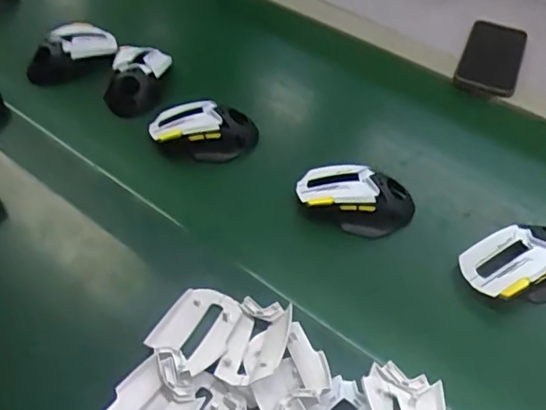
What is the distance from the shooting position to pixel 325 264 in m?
0.53

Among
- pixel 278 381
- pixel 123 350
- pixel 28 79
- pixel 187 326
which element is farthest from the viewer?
pixel 28 79

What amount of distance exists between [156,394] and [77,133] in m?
0.33

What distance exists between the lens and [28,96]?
0.66 m

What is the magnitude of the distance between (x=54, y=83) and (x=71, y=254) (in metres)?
0.25

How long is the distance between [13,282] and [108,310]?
0.313 feet

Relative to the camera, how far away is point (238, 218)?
0.56 m

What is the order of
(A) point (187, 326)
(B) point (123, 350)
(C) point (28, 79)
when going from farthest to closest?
1. (C) point (28, 79)
2. (B) point (123, 350)
3. (A) point (187, 326)

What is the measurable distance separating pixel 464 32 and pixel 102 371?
0.67 m

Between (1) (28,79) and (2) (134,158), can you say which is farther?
(1) (28,79)

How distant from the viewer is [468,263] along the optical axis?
1.651 feet

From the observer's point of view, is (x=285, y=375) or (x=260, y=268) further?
(x=260, y=268)

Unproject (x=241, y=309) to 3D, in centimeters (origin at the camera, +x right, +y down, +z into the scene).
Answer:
(-2.7, 9.0, 46.3)

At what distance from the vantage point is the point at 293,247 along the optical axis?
1.776 feet

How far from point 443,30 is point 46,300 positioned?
0.65 metres

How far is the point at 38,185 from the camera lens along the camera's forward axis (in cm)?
57.1

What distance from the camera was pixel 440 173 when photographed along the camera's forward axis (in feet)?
1.99

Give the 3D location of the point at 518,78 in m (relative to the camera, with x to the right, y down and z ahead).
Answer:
(0.311, -0.160, 0.682)

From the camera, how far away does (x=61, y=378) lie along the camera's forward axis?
20.08 inches

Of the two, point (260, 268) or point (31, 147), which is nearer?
point (260, 268)

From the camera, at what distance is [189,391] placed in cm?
41.4

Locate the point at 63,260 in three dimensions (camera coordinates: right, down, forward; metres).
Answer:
(-0.203, 0.054, 0.523)

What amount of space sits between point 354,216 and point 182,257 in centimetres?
17.5
